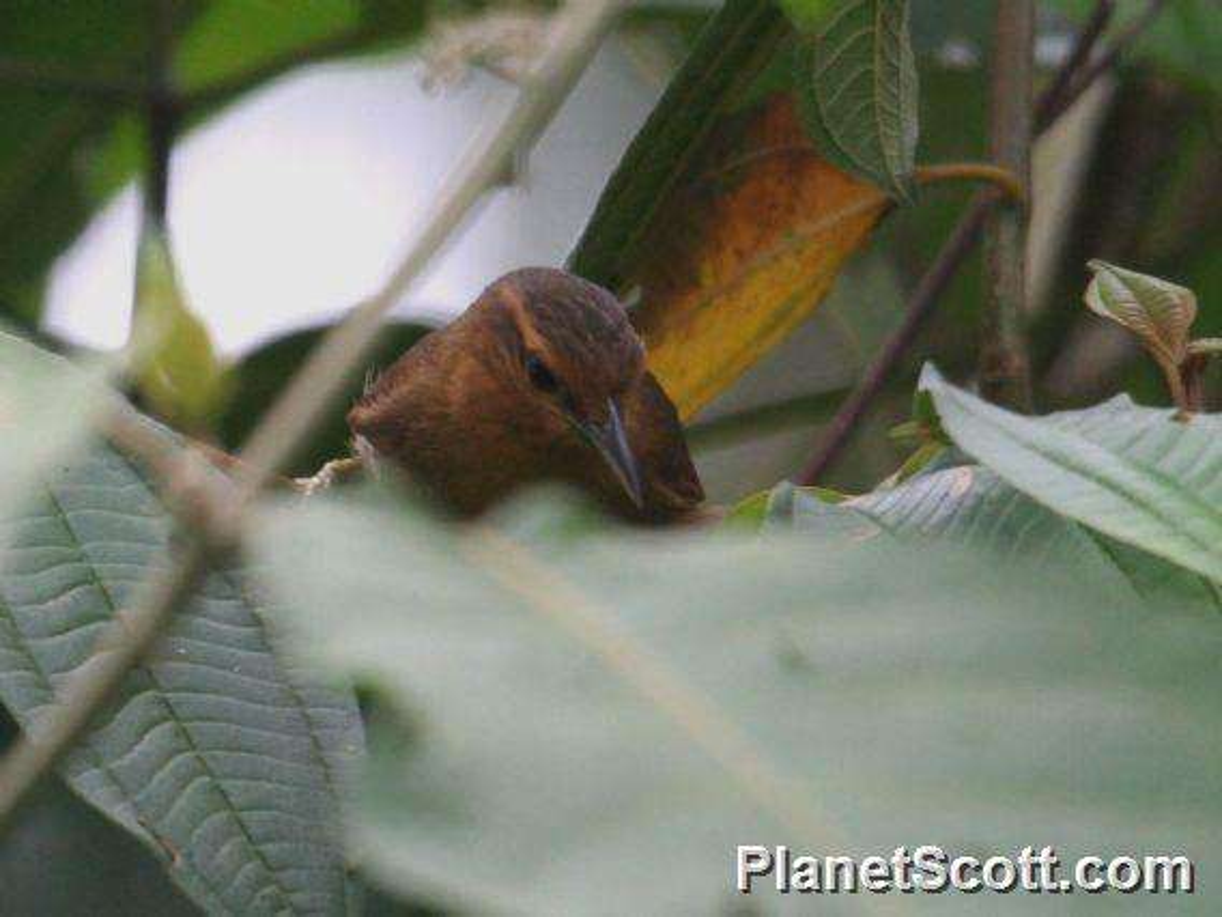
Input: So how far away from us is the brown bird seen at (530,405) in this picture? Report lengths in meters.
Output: 0.55 meters.
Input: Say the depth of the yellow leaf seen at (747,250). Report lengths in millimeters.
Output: 459 millimeters.
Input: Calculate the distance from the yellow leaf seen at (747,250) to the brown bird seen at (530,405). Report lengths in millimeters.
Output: 97 millimeters.
